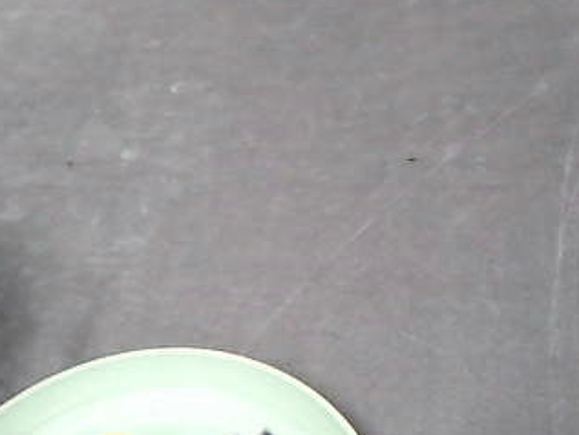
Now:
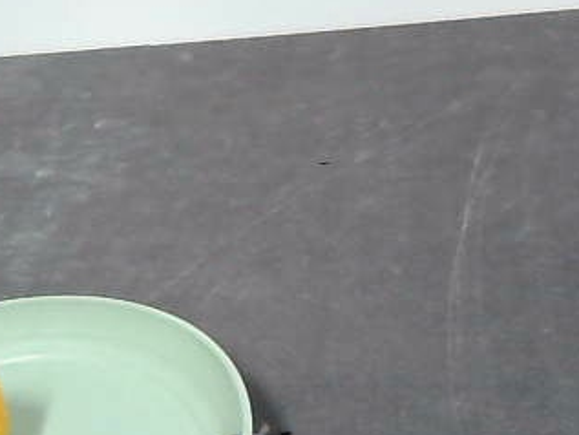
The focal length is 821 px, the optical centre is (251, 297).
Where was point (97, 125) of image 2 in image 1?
[174, 89]
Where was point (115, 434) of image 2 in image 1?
out of view
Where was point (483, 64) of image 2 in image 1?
[568, 27]
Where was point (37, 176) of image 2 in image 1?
[124, 158]
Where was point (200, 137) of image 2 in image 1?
[282, 115]
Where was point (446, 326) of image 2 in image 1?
[548, 384]
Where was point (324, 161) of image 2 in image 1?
[412, 158]
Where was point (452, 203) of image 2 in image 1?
[545, 225]
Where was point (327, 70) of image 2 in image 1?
[404, 23]
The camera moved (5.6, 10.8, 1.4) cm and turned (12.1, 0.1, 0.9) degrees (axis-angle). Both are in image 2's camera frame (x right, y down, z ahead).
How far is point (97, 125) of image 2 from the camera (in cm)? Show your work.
Match in image 1: (174, 89)
Lens distortion: small
Corrected for the turn = (174, 89) rotated by (-12.1, -0.1, -0.9) degrees = (173, 268)
Disparity in y = 268 − 125 = 143 px
Pixels from centre = 268 − 297 = -29 px
Depth = (focal length × move down − pixels from centre × move ahead) ÷ disparity = (821 × 10.8 − (-29) × 1.4) ÷ 143 = (8866.8 − (-40.6)) ÷ 143 = 8907.4 ÷ 143 = 62.3 cm
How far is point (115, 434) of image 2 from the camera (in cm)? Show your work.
Match in image 1: out of view, so can't triangulate
Estimated depth ≈ 31.8 cm
